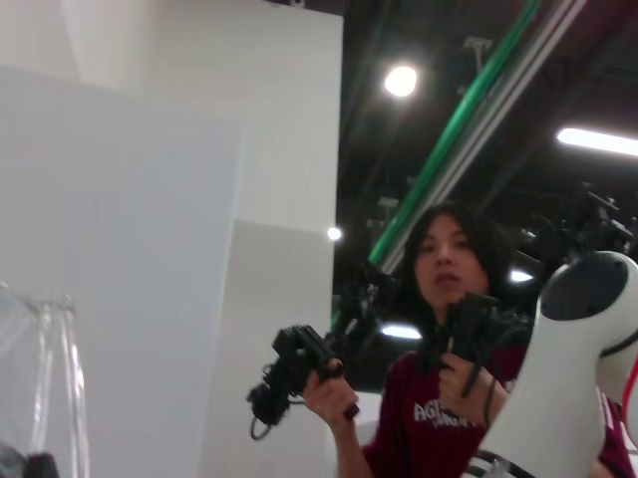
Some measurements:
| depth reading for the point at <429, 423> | 1.13 m. |
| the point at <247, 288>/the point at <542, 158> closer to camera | The point at <247, 288>. |
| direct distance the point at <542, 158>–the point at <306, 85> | 2.67 m. |
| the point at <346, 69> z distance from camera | 4.25 m. |
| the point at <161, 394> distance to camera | 0.81 m. |
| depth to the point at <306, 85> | 2.50 m. |
